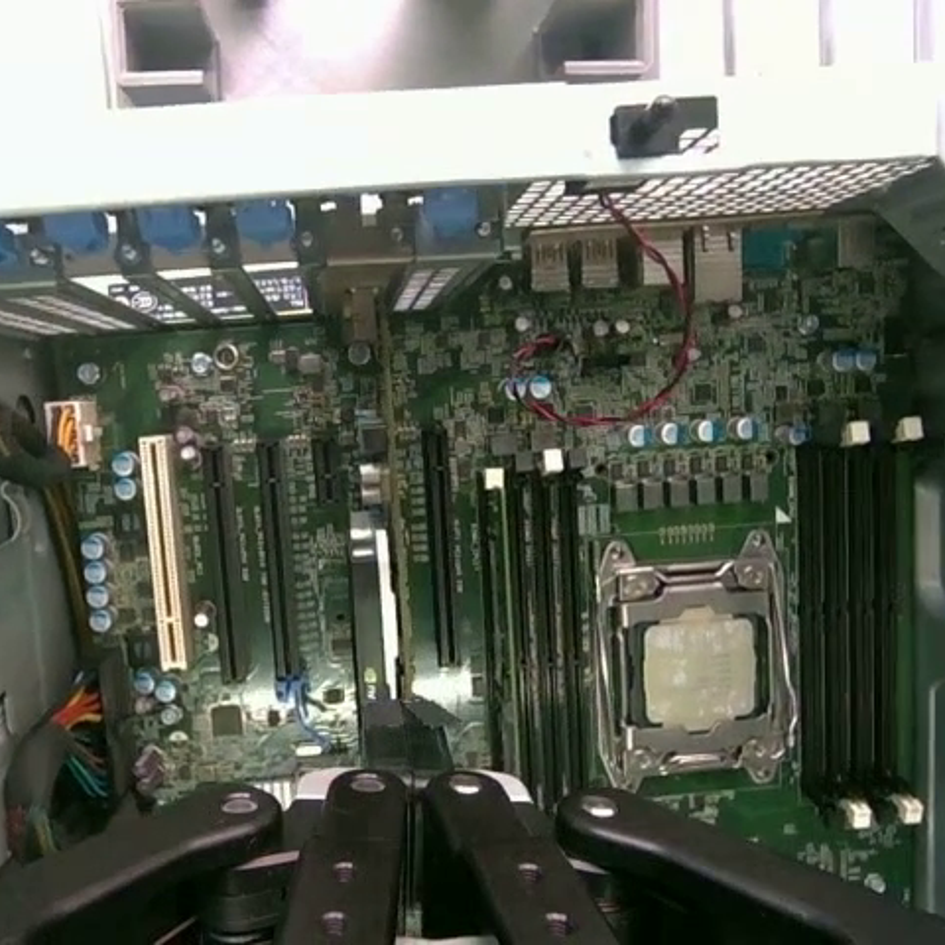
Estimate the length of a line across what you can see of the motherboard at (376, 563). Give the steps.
Actual span: about 31.6 cm
Edges: (84, 565), (909, 560)
Apparent span = sqrt((909 - 84)^2 + (565 - 560)^2) = 825 px
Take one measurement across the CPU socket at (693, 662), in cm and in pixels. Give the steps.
Actual span: about 8.3 cm
Edges: (689, 561), (699, 769)
Apparent span = sqrt((699 - 689)^2 + (769 - 561)^2) = 208 px
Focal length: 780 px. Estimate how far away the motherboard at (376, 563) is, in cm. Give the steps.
Distance from the camera = focal length * actual span / apparent span = 780 * 31.6 / 825 = 29.9 cm
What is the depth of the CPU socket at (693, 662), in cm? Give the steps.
Distance from the camera = focal length * actual span / apparent span = 780 * 8.3 / 208 = 31.1 cm
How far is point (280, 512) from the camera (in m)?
0.287
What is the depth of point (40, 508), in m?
0.277
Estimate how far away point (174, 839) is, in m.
0.091
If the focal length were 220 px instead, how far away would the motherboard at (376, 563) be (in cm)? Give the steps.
Distance from the camera = focal length * actual span / apparent span = 220 * 31.6 / 825 = 8.4 cm
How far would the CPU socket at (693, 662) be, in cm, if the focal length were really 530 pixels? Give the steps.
Distance from the camera = focal length * actual span / apparent span = 530 * 8.3 / 208 = 21.1 cm
